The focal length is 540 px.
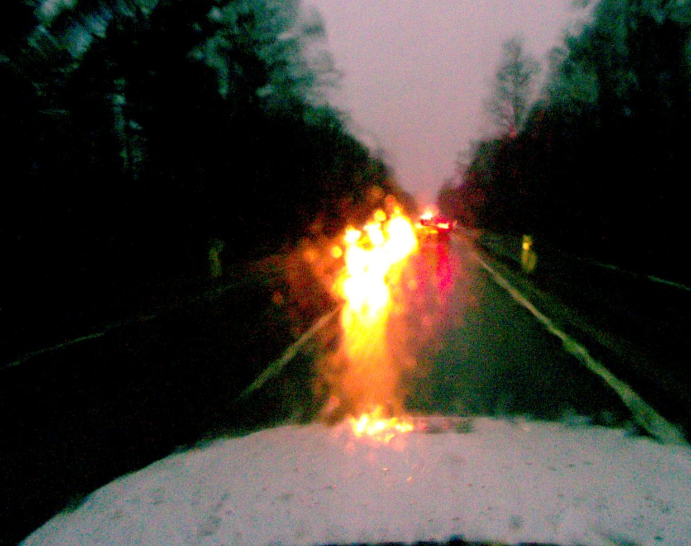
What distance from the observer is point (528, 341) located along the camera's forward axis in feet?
21.2

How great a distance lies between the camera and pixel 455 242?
2464cm

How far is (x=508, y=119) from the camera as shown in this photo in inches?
2023

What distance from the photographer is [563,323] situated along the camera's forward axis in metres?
7.27

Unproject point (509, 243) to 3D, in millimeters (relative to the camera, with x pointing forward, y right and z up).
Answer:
(14906, 4632, 788)

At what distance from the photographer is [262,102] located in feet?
109

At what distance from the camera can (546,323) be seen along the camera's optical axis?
7.70 meters

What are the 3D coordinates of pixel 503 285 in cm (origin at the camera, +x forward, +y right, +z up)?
(1202, 358, -29)

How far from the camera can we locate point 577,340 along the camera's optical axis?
6.43 m

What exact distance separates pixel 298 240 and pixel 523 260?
95.1ft

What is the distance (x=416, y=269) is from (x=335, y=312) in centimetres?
1673

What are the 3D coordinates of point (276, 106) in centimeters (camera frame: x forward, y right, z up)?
(3254, -408, 984)

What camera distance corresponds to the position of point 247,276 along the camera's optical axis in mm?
16791

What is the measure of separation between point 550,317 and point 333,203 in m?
55.2

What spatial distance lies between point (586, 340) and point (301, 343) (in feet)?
11.5

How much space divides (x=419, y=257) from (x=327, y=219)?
38196mm

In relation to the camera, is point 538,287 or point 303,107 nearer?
point 538,287

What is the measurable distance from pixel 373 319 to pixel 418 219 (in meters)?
17.4

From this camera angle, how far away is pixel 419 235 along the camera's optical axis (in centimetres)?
2494
